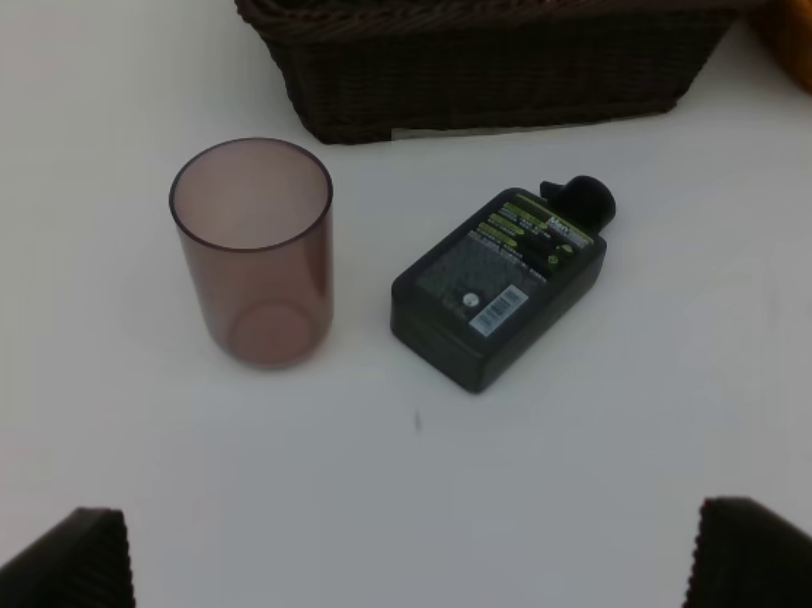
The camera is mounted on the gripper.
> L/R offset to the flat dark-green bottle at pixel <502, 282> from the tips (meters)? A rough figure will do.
0.06 meters right
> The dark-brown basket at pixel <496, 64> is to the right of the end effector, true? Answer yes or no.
yes
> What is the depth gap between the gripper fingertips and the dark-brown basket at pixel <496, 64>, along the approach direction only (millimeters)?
411 millimeters
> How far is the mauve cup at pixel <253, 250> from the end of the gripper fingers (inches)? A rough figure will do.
10 inches
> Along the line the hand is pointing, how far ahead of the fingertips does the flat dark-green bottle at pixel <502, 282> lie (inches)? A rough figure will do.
12 inches
